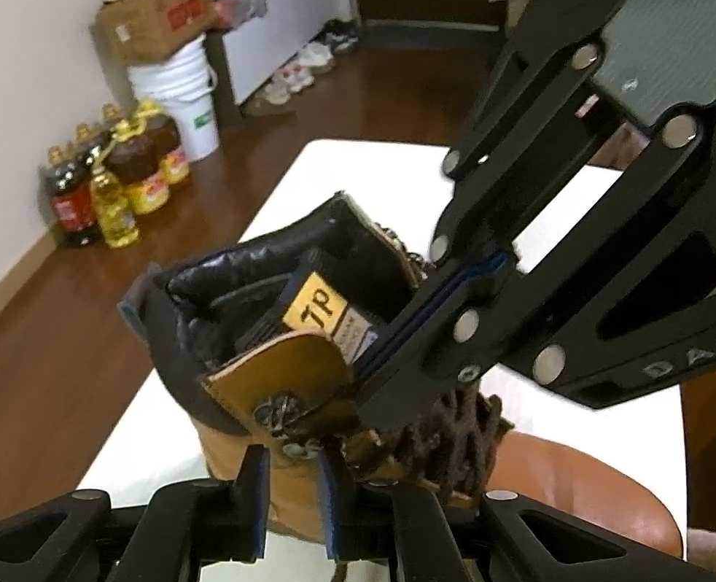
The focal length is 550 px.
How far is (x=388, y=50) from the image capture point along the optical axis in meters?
2.97

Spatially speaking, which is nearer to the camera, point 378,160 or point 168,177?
point 378,160

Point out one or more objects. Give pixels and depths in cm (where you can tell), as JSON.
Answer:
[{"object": "white table", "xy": [348, 165], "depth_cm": 64.4}, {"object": "tan boot", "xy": [259, 419]}]

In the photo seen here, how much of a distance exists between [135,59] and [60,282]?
0.89 metres

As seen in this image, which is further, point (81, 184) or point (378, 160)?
point (81, 184)

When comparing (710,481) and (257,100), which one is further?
(257,100)

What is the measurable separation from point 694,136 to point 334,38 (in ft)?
10.01

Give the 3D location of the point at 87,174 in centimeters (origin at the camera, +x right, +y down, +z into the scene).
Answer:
(-92.3, -41.8, 167.9)

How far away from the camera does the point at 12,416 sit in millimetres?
1226

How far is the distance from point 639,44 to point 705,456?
1.25 metres

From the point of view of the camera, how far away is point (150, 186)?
1808 mm

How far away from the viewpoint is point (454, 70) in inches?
105.31

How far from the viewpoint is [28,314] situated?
1528 millimetres

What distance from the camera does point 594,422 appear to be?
38.5 centimetres

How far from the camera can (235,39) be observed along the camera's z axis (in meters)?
2.11

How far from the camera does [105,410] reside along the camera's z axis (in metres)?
1.24

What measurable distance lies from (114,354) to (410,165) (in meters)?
1.08

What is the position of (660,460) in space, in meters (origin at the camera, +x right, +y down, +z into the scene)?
(0.234, 0.122, 0.352)
